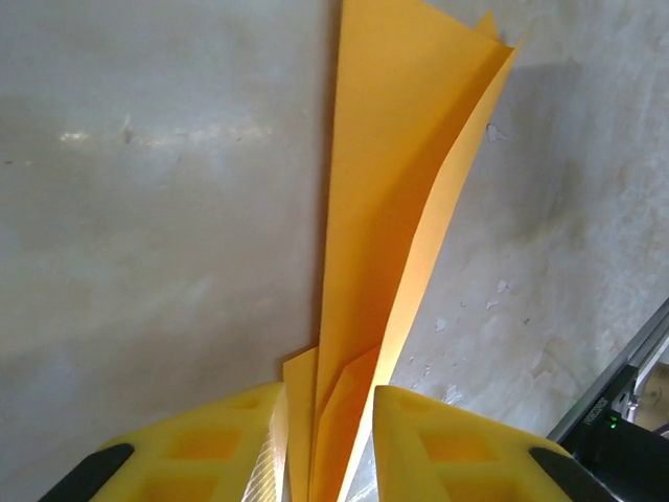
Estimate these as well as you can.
(1) distance the paper plane near 387,209 and the surface at 281,71
Reply in plain English.
Solution: Around 2.0 in, point to point.
(2) Less than 2 in between the lens and the surface at 127,154? Yes or no?
Solution: no
(3) How far is the surface at 561,189 from where the picture was taken? Reply in plain English.
Solution: About 8.4 in from the camera.
(4) What depth does the camera see the paper plane near 387,209 at? Reply in plain English.
Solution: Somewhere near 5.0 in.
(5) Can you tell me which is farther away, the surface at 150,457 or the surface at 534,58? Reply in plain English.
Solution: The surface at 534,58 is deeper.
(6) what depth is the surface at 174,135 at
Reply in plain English.
Solution: 3.3 in from the camera.
(7) dist the surface at 174,135 to the surface at 127,154? Reply in plain English.
Solution: 0.4 in
